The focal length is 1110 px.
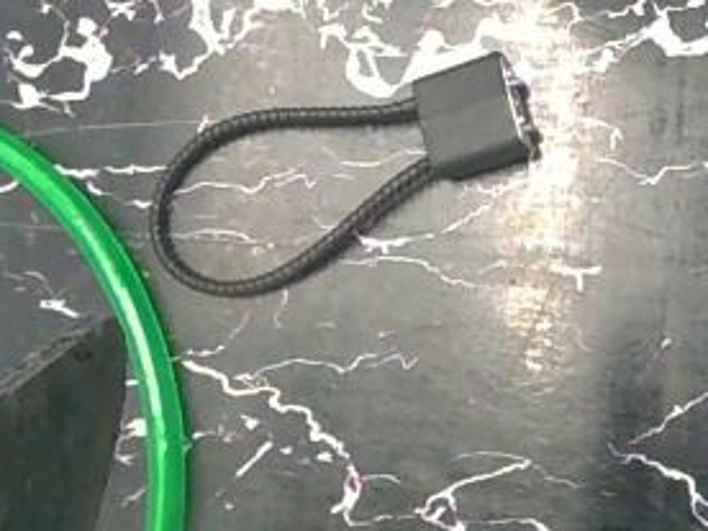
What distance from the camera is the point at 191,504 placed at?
1.294 ft

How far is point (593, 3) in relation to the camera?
35.6cm

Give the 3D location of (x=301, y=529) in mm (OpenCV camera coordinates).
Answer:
(-17, 88, 381)

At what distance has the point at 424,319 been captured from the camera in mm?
370

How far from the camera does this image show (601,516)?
347mm

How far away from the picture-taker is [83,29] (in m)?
0.419

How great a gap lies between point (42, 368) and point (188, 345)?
272 millimetres

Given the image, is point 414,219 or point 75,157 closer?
point 414,219

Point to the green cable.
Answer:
(160, 383)

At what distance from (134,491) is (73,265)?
8.4 centimetres

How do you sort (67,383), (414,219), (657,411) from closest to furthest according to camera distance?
(67,383)
(657,411)
(414,219)

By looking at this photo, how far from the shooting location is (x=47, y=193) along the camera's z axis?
0.408m

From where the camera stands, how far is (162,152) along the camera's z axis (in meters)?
0.405

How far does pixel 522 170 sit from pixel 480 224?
0.073 ft

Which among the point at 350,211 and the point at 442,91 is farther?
the point at 350,211

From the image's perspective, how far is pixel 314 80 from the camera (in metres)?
0.387

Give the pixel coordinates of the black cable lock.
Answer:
(478, 119)

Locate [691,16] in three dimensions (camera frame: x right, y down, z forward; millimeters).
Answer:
(109, -80, 345)

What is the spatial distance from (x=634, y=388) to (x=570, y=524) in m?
0.048
